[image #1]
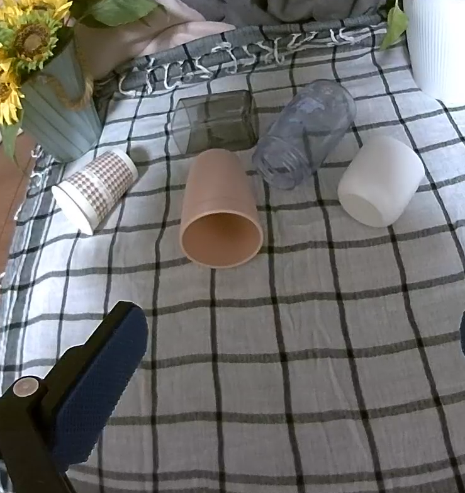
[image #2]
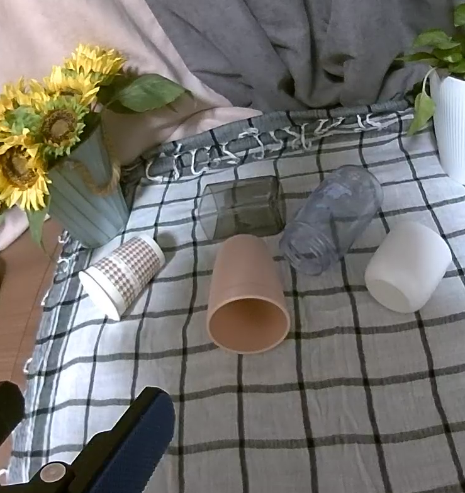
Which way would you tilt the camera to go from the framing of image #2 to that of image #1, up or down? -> down
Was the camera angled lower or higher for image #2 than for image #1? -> higher
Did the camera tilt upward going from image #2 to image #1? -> no
